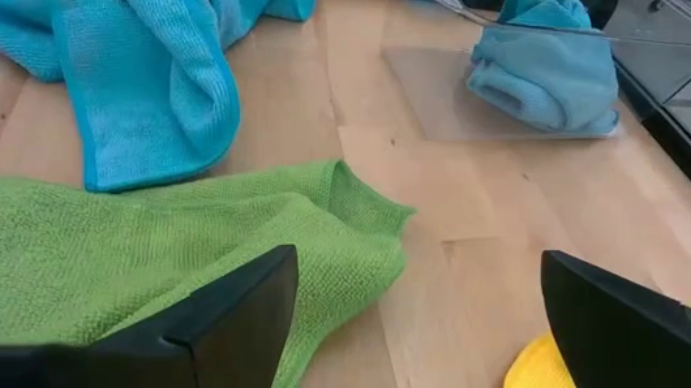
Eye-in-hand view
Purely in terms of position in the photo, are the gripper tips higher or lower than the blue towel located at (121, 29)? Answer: Lower
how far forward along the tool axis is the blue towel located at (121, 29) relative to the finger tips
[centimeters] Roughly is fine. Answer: Around 16 cm
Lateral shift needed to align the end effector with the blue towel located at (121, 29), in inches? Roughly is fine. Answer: Left: 6 in
